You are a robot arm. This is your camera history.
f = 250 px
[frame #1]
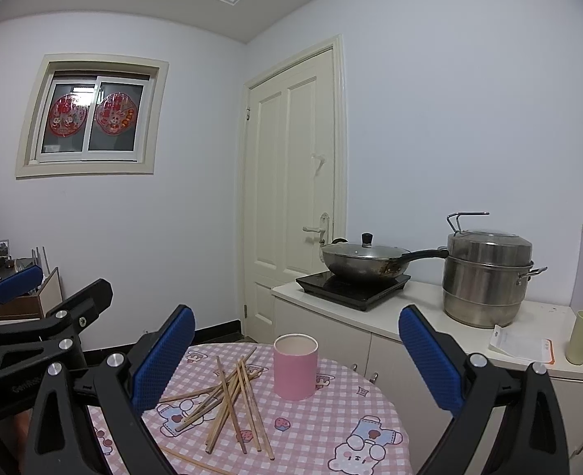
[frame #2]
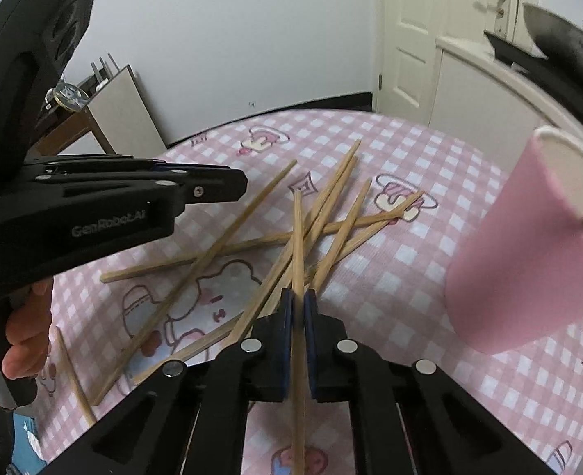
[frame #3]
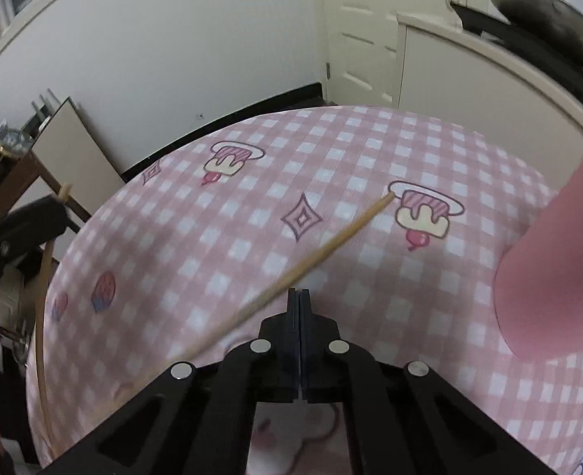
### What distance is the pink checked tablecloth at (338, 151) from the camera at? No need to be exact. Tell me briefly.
18 centimetres from the camera.

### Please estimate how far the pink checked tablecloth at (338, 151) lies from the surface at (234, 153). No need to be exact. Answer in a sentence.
I'd say 8 centimetres.

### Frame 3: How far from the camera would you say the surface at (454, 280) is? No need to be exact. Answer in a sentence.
Its depth is about 12 centimetres.

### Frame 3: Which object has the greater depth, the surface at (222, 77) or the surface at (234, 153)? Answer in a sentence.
It's the surface at (222, 77).

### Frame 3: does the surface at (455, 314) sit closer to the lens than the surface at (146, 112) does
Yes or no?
yes

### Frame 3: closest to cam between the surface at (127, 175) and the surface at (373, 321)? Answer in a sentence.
It's the surface at (373, 321).

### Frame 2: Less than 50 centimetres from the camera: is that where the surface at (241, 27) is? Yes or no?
no

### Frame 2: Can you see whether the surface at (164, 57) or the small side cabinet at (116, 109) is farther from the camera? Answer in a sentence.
It would be the surface at (164, 57).

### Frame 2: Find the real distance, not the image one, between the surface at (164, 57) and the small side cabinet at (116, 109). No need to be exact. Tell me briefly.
Around 47 centimetres.

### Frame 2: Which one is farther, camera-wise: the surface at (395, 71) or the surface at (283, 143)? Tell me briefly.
Looks like the surface at (395, 71).

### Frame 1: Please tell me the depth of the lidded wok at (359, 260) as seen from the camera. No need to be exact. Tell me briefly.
Approximately 74 centimetres.

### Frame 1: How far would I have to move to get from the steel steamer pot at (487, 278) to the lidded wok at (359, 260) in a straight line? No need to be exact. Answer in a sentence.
My estimate is 38 centimetres.

